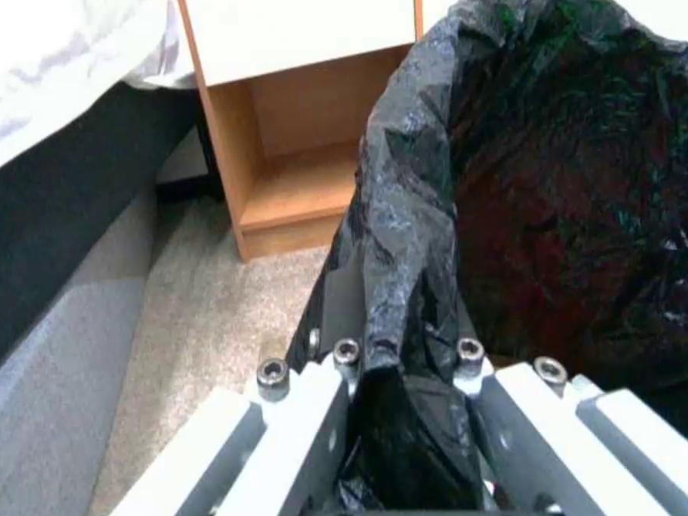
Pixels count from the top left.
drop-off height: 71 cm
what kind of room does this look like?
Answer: a bedroom, by the look of it
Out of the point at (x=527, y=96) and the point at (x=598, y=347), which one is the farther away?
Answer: The point at (x=598, y=347).
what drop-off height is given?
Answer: the drop-off height is 71 cm.
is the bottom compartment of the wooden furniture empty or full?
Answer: it looks empty
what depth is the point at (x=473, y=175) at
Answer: 0.186 m.
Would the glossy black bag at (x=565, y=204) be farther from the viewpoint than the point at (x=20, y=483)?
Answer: No.
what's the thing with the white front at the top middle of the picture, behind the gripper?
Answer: it's a wooden cabinet with a white front and an open shelf at the bottom.
